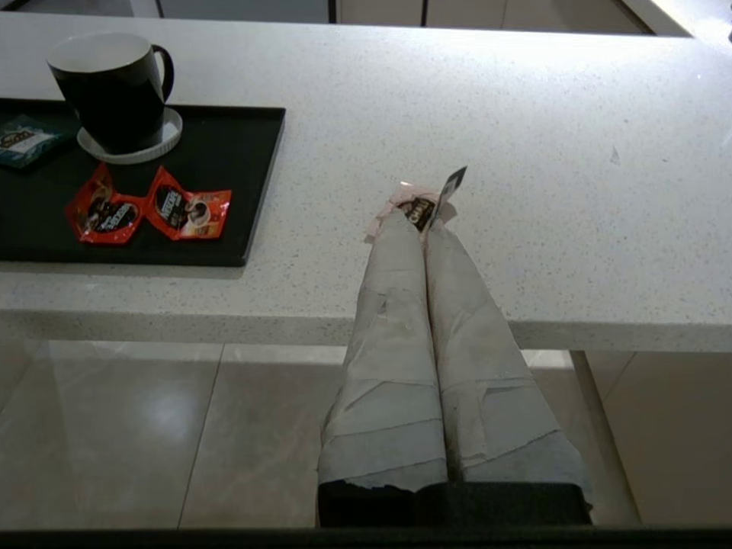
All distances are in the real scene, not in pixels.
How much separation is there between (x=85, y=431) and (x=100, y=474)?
0.125 meters

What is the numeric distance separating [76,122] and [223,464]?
88.6cm

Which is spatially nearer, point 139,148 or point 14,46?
point 139,148

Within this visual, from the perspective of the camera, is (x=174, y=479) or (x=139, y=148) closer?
(x=139, y=148)

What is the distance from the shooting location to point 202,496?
113.2 cm

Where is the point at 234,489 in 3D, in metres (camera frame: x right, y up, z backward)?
(-0.305, -0.500, -1.142)

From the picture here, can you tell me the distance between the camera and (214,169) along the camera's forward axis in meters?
0.497

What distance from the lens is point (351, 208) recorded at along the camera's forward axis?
1.502ft

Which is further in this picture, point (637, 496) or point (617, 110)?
point (637, 496)

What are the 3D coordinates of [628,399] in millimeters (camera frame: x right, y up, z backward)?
(606, -288, -1110)

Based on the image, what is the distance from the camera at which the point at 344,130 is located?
1.822ft

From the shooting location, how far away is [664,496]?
0.972m

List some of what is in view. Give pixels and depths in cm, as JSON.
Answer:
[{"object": "sachet", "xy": [422, 206], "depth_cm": 44.6}]

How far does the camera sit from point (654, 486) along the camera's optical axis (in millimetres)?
1008

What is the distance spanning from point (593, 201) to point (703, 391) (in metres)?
0.611

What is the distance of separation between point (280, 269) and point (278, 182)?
12.0 centimetres

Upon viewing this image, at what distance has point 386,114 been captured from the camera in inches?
22.90

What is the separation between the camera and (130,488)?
114.5 cm
